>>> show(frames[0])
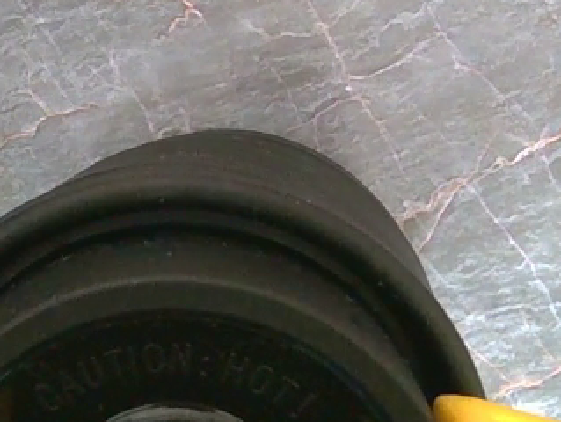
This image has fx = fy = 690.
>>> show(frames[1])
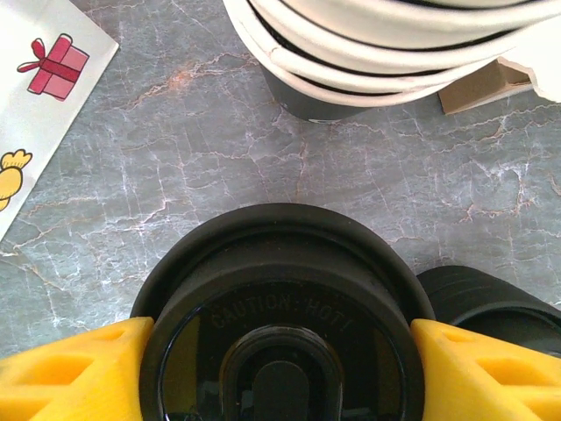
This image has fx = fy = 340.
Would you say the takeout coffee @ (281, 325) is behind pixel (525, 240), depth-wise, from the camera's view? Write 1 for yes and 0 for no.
0
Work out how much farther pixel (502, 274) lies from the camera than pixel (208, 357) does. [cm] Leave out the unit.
13.6
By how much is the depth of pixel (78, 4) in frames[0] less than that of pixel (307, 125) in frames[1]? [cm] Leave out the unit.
4.9
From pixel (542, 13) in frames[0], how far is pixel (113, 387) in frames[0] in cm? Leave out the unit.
12.6
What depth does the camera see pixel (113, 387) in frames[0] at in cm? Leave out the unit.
7.8
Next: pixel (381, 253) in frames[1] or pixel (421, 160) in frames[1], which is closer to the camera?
pixel (381, 253) in frames[1]
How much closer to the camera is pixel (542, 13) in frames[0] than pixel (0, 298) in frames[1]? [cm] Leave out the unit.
5.0
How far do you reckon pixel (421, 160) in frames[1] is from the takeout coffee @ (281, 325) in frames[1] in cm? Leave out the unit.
16.5
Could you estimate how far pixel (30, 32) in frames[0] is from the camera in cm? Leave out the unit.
15.7
